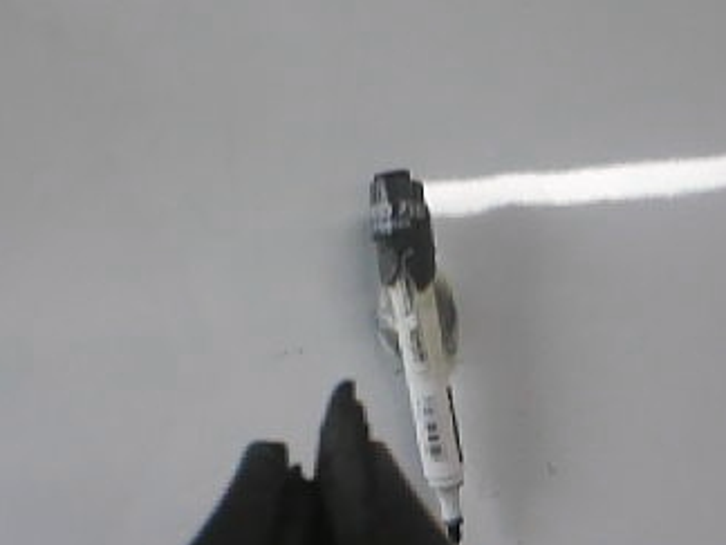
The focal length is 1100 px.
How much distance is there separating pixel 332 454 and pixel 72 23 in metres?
0.334

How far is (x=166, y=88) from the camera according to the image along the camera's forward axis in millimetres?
415

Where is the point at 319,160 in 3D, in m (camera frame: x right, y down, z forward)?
(-0.017, -0.042, 0.415)

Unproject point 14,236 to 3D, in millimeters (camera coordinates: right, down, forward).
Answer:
(-133, -14, 415)

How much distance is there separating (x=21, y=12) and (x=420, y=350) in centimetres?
19.8

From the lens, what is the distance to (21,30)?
0.415 m

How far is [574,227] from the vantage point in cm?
41.4

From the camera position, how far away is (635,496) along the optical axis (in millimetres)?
413

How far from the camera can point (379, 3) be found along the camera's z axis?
41.4 cm

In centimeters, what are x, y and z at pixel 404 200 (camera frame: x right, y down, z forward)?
(1.5, -2.5, 38.8)

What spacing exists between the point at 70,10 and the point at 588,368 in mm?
238

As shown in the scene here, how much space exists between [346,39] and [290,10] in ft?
0.079

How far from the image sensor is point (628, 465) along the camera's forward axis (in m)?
0.414

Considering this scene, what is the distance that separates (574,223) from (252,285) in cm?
12.4

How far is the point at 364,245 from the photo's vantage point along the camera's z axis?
0.416m

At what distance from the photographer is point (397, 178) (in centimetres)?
39.3

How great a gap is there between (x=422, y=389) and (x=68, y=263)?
5.63 inches

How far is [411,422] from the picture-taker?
1.363 ft
